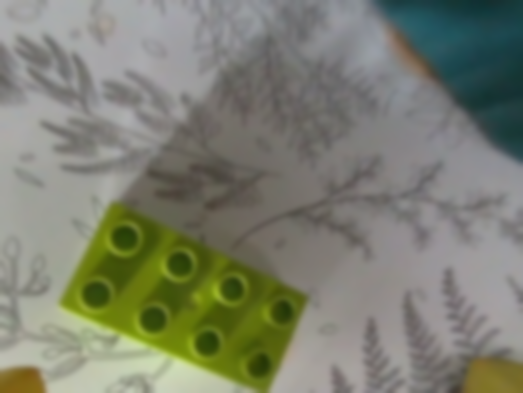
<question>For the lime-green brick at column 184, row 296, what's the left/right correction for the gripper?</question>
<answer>1.9cm left.</answer>
